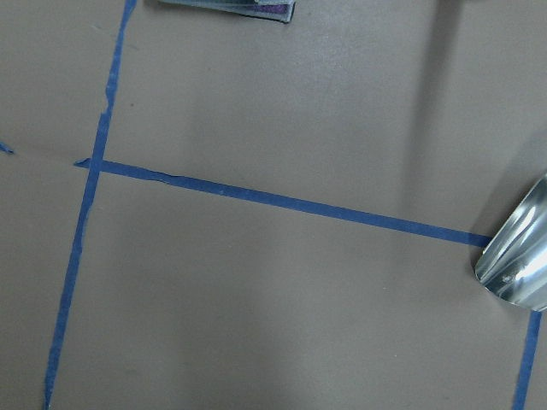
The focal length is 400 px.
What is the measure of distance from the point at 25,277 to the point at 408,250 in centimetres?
33.4

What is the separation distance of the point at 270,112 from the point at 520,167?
221 mm

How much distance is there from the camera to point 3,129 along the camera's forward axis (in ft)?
1.14

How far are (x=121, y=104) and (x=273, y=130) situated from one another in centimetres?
13.5

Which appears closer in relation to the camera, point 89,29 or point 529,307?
point 529,307

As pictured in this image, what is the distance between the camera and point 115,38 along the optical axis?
1.136 ft

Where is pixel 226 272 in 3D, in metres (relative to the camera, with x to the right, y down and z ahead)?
(-0.042, 0.060, 0.343)

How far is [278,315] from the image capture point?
341 mm

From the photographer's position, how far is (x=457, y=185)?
0.34m

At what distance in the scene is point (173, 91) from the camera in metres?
0.34

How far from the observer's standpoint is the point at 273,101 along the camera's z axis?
344mm

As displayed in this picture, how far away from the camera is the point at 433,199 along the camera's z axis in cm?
34.0

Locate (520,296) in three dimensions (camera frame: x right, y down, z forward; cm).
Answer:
(20.3, 7.7, 32.7)

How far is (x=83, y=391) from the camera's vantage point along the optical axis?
0.34 metres

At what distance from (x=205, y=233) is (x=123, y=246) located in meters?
0.07

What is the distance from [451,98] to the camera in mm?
341

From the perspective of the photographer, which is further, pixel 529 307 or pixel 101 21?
pixel 101 21

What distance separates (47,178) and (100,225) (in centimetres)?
6.3

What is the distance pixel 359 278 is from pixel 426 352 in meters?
0.09

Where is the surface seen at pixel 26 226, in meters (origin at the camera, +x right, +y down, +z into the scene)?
(-0.218, 0.020, 0.346)
